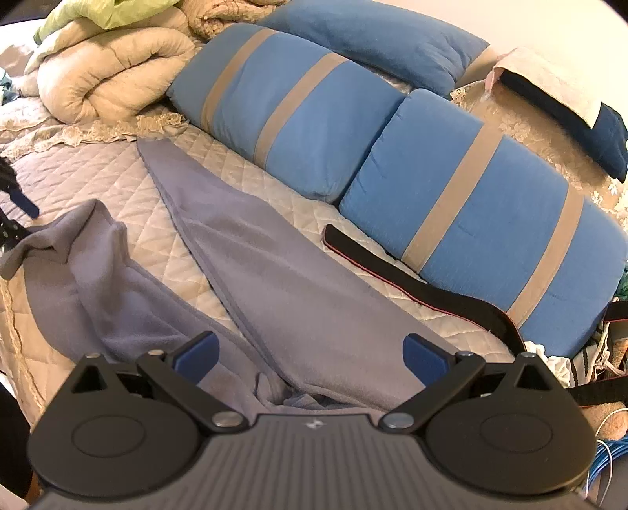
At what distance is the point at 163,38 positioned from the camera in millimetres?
500

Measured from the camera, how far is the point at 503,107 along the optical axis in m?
0.47

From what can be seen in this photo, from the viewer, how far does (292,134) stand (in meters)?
0.56

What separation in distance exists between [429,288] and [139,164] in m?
0.56

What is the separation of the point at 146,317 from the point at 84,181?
31.0 centimetres

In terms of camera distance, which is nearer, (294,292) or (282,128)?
(294,292)

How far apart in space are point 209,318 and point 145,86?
677 mm

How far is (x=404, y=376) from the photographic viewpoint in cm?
28.0

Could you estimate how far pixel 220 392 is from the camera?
0.610ft

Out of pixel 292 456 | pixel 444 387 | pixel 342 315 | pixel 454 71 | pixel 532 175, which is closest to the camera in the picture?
pixel 292 456

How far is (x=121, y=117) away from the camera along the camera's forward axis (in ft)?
1.83

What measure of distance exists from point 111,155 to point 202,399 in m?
0.58

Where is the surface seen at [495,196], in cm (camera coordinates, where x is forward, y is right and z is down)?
(42.2, 31.6, -11.9)

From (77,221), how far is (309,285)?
0.971ft

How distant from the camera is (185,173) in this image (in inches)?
18.13

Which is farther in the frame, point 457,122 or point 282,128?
point 282,128

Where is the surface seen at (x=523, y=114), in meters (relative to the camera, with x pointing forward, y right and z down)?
(0.446, 0.459, -0.329)

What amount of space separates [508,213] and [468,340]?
0.23m

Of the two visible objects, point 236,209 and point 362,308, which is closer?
point 362,308

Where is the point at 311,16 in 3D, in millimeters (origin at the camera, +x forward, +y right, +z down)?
(588, -4, -688)

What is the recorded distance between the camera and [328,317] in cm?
31.6

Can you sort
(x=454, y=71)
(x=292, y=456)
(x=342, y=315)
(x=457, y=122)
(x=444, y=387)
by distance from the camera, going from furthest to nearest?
(x=454, y=71) → (x=457, y=122) → (x=342, y=315) → (x=444, y=387) → (x=292, y=456)

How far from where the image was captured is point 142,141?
20.34 inches
